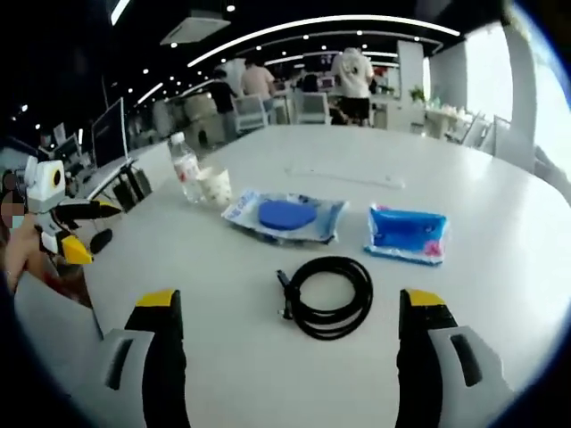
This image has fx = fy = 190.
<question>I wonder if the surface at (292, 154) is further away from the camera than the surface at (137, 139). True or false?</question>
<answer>false</answer>
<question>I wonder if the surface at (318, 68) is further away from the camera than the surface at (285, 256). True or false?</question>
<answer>true</answer>
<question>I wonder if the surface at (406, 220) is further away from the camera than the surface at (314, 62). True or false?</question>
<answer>false</answer>
